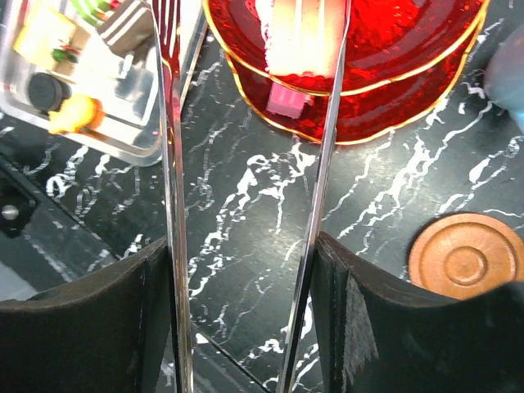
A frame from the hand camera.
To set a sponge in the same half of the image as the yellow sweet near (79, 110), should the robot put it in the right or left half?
left
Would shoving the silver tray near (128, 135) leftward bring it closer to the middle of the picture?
no
